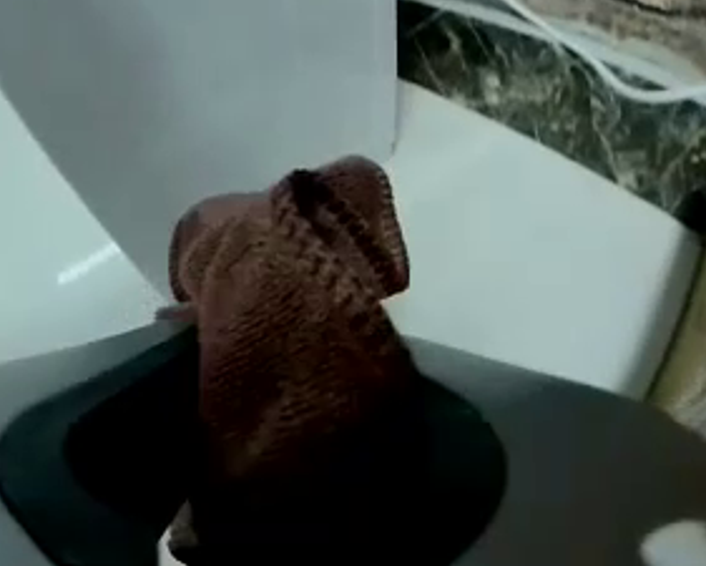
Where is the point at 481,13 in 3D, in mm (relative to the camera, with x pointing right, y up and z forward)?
(147, 256, 322)

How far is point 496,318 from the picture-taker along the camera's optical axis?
0.331 m

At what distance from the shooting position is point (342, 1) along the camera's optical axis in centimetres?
21.4

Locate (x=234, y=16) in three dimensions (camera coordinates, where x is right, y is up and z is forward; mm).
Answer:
(-62, 146, 168)

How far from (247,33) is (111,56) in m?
0.085

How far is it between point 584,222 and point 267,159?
298 mm

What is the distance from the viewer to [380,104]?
329 mm

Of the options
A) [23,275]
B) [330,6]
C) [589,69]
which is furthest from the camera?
[23,275]

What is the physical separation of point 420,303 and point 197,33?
10.81 inches

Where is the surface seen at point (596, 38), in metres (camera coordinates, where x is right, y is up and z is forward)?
(0.233, 0.190, 0.278)

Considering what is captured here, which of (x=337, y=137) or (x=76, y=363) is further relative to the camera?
(x=337, y=137)

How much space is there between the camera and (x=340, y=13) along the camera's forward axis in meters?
0.221

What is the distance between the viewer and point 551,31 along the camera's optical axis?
0.965 ft

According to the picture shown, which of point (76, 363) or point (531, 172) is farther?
point (531, 172)

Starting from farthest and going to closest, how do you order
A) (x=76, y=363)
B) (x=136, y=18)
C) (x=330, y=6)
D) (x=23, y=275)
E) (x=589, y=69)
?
(x=23, y=275) → (x=589, y=69) → (x=330, y=6) → (x=136, y=18) → (x=76, y=363)

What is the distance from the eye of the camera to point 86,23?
0.377 feet

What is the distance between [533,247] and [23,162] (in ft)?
2.251

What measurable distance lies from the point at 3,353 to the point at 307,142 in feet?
1.278

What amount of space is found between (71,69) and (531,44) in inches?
15.16

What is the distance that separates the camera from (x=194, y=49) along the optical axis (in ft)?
0.544

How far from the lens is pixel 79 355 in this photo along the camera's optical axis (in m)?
0.074

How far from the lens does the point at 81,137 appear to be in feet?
0.510
